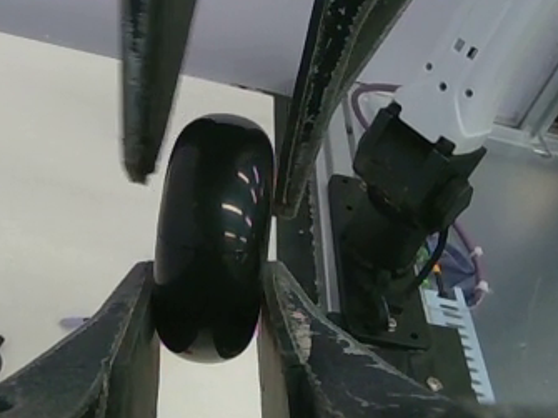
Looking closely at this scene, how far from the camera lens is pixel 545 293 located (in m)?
0.625

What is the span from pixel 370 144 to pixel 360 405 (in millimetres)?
438

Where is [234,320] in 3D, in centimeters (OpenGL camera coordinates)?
(-0.8, -2.0, -11.6)

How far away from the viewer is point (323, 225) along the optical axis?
1.985 feet

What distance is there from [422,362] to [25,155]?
1.223ft

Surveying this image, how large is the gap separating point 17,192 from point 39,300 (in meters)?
0.114

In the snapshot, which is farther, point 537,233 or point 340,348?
point 537,233

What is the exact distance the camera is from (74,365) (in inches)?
3.42

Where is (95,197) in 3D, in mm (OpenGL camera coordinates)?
(-157, 10, -544)

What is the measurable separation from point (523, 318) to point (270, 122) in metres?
0.317

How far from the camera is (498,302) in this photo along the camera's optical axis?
59.7cm

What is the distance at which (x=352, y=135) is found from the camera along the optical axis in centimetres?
73.4

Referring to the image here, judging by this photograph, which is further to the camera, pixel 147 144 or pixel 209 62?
pixel 209 62

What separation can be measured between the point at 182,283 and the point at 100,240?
41.8 cm

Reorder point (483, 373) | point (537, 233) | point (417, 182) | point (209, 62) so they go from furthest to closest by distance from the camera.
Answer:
point (209, 62) → point (537, 233) → point (483, 373) → point (417, 182)

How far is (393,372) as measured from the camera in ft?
0.293

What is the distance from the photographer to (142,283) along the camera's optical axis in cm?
12.6

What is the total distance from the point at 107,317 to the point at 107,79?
0.613 meters

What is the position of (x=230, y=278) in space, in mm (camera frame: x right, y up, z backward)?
(-9, -12, -113)

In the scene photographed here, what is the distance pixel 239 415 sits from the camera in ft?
1.431

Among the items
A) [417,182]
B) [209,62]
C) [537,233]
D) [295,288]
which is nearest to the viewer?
[295,288]

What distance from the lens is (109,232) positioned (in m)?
0.519
